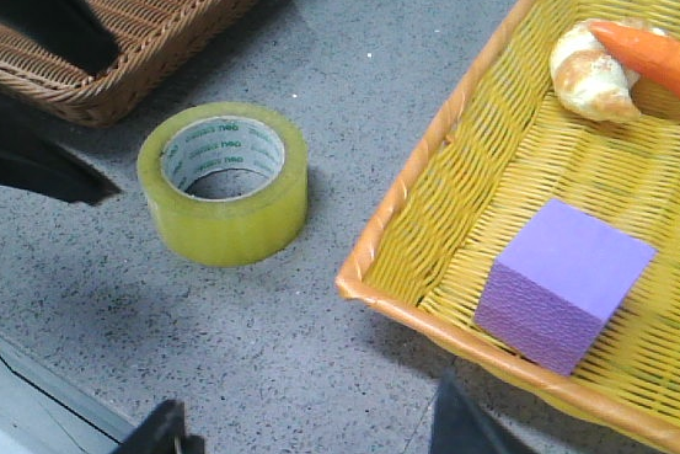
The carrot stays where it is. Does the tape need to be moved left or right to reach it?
right
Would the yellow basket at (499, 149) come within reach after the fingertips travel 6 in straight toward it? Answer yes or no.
no
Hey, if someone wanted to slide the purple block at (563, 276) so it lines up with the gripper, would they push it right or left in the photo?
left
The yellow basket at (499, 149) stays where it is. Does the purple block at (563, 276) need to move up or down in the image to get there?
up
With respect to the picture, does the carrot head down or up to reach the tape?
down
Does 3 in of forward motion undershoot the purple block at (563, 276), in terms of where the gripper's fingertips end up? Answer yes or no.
yes
